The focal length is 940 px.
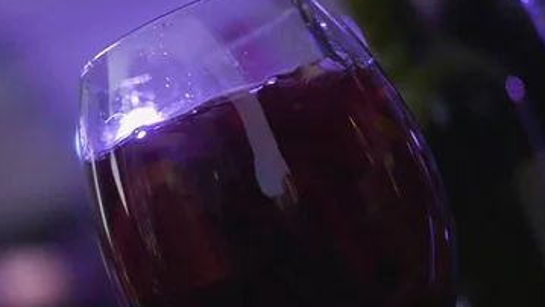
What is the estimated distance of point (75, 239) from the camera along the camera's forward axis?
246 centimetres

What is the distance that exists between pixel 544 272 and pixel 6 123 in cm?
227

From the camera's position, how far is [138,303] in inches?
14.6

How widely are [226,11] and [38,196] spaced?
93.4 inches

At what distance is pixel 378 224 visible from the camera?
0.34 m

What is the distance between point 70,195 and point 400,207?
2.30m

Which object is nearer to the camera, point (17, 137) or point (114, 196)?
point (114, 196)

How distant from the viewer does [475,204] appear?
59cm

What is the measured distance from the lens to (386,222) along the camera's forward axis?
0.34 meters

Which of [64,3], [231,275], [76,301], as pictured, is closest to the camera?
[231,275]

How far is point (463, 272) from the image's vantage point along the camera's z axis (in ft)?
1.96

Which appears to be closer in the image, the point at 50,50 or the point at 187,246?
the point at 187,246

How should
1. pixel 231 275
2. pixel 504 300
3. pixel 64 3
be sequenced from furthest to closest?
pixel 64 3 > pixel 504 300 > pixel 231 275

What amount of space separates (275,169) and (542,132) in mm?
473

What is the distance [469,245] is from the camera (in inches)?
23.4

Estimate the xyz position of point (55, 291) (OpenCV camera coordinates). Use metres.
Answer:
(-0.53, 0.34, 2.31)

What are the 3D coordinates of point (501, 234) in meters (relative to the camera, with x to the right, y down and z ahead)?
(0.14, 0.05, 0.59)

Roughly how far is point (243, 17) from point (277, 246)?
0.31 ft

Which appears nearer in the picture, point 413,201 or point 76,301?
point 413,201

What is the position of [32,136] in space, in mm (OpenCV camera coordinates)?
(-657, -48, 2572)

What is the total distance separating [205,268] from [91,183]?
0.08 meters

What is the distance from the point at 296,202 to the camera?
334 mm

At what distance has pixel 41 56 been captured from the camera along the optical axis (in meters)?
2.11
